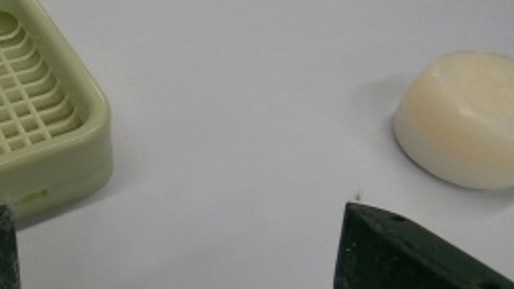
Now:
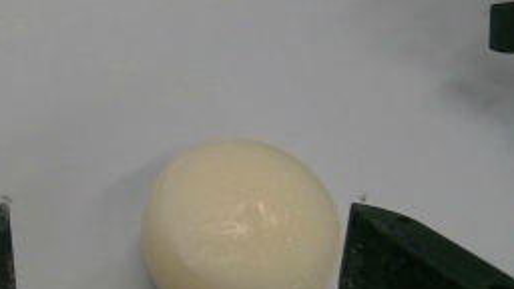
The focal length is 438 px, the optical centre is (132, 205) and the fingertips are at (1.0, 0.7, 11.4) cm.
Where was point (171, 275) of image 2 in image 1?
[436, 123]
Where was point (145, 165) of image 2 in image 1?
[384, 79]
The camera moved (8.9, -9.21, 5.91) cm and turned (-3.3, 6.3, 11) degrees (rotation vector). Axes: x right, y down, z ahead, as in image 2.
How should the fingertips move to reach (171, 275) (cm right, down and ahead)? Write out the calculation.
Match in image 1: (436, 123)
Lens distortion: small
With the camera's turn undone = (436, 123) rotated by (3.3, -6.3, -11) degrees = (352, 53)
Disparity in y = 53 - 275 = -222 px
Pixels from centre = 53 - 205 = -152 px
Depth = (focal length * move down - pixels from centre * move ahead) / disparity = (438 * (-9.21) - (-152) * 5.91) / (-222) = (-4033.98 - (-898.32)) / (-222) = -3135.66 / (-222) = 14.1 cm
Right of the camera = (x - centre x) * depth / focal length = (171 - 132) * 14.1 / 438 = 1.3 cm
Down from the camera = (y - centre y) * depth / focal length = (275 - 205) * 14.1 / 438 = 2.3 cm
Offset = (right, down, depth) - fingertips = (1.3, 2.3, 14.1) - (1.0, 0.7, 11.4) = (0.3, 1.6, 2.7) cm
Between the fingers? no
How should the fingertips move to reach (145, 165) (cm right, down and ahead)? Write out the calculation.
Match in image 1: (384, 79)
Lens distortion: small
With the camera's turn undone = (384, 79) rotated by (3.3, -6.3, -11) degrees = (299, 18)
Disparity in x = 299 - 145 = 154 px
Pixels from centre = 299 - 132 = 167 px
Depth = (focal length * move right - pixels from centre * move ahead) / disparity = (438 * 8.9 - 167 * 5.91) / 154 = (3898.2 - 986.97) / 154 = 2911.23 / 154 = 18.9 cm
Right of the camera = (x - centre x) * depth / focal length = (145 - 132) * 18.9 / 438 = 0.6 cm
Down from the camera = (y - centre y) * depth / focal length = (165 - 205) * 18.9 / 438 = -1.7 cm
Offset = (right, down, depth) - fingertips = (0.6, -1.7, 18.9) - (1.0, 0.7, 11.4) = (-0.4, -2.4, 7.5) cm
Between the fingers? no
